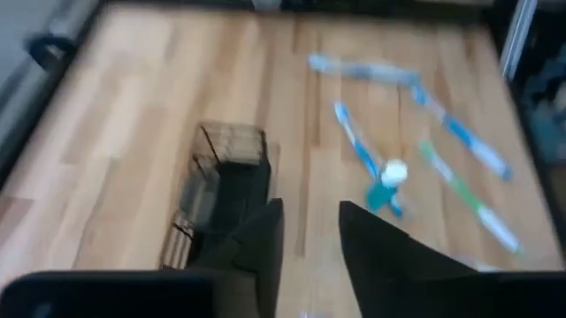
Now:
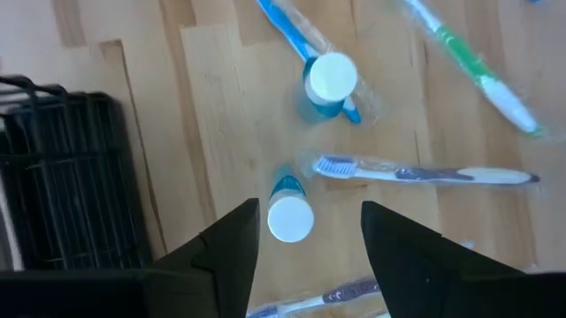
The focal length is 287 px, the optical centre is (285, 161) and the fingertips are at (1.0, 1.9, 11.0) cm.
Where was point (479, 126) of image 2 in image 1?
[479, 240]
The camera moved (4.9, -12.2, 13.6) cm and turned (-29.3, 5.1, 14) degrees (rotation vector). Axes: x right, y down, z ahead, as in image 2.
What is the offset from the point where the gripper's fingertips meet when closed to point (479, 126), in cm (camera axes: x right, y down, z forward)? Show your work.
In image 1: (479, 240)
Lens distortion: small
With the camera's turn undone = (479, 240) rotated by (29.3, -5.1, -14) degrees = (444, 45)
Parallax in y = 45 - 126 = -81 px
Pixels from centre = 45 - 161 = -116 px
Depth = (focal length * move down - pixels from centre * move ahead) / parallax = (287 * (-12.2) - (-116) * 13.6) / (-81) = (-3501.4 - (-1577.6)) / (-81) = -1923.8 / (-81) = 23.8 cm
Right of the camera: about 16.3 cm
Down from the camera: about -2.9 cm
From the fingertips = (right, down, depth) - fingertips = (16.3, -2.9, 23.8) - (1.0, 1.9, 11.0) = (15.3, -4.8, 12.8) cm
Between the fingers? no
